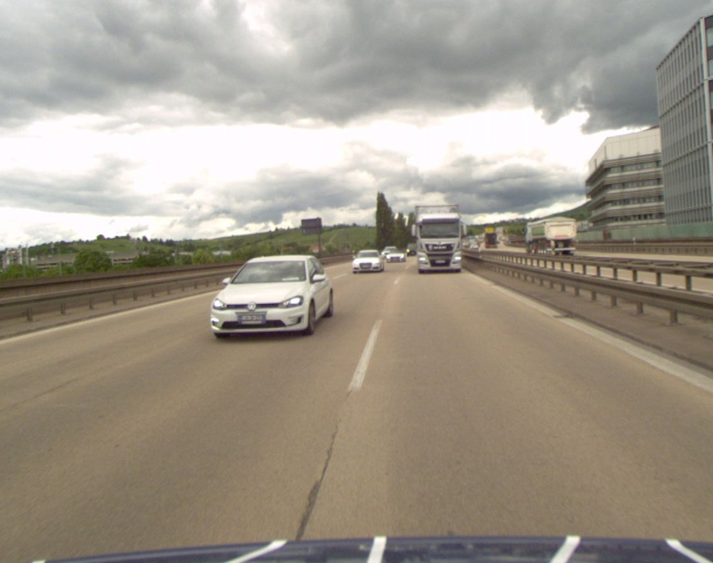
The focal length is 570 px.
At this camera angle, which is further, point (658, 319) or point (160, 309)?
point (160, 309)

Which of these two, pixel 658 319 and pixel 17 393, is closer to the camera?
pixel 17 393

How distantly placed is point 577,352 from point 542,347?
0.59 meters

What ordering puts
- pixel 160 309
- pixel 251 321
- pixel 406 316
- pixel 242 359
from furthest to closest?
pixel 160 309, pixel 406 316, pixel 251 321, pixel 242 359

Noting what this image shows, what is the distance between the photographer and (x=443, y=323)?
11.8 metres

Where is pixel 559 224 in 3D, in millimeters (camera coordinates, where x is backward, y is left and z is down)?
(-46202, -16858, -4762)

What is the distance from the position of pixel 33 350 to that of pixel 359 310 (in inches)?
291

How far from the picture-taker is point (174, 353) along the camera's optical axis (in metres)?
9.87

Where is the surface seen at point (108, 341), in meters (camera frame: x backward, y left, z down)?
(-11.60, 4.87, 1.16)

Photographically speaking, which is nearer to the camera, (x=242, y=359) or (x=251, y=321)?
(x=242, y=359)

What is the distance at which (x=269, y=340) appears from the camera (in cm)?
1022

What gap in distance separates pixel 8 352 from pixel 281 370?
236 inches

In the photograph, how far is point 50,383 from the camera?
8.00m

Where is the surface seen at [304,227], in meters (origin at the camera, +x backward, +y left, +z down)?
(-57.69, 5.08, -5.58)

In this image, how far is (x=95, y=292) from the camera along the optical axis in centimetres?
1611

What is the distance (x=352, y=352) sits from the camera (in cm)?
929

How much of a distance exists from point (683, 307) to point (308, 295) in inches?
239

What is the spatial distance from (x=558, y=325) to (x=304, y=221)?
4822 cm

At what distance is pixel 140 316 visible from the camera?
15.7m

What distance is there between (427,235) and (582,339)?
23.5 m

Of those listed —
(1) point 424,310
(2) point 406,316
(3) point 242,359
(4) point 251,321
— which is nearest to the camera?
(3) point 242,359

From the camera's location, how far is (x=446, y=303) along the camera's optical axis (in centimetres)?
1546

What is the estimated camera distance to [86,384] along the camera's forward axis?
7872 mm
